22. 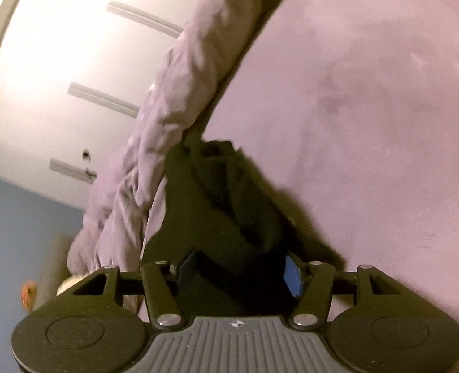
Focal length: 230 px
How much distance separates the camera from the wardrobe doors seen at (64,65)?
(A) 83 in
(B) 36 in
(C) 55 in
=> (C)
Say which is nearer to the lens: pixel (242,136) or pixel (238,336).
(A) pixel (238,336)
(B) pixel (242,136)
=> (A)
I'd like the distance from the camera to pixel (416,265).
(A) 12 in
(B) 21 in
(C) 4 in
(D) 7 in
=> (C)
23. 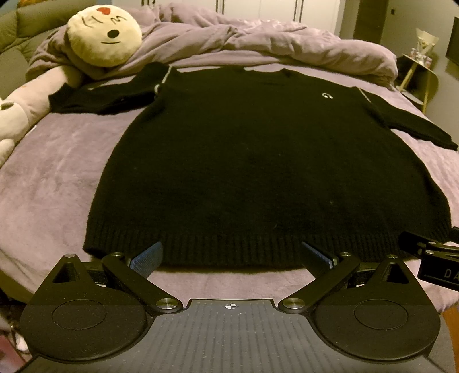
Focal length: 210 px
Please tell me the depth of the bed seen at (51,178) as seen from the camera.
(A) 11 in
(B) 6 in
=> (A)
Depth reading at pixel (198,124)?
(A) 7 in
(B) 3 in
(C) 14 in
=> (C)
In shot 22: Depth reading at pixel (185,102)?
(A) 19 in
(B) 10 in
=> (A)
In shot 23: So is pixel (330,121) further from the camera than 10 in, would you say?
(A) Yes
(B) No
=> (A)
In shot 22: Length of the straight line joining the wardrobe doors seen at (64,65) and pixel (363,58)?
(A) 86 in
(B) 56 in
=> (A)
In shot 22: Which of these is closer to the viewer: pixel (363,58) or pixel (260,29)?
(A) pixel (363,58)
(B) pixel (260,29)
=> (A)
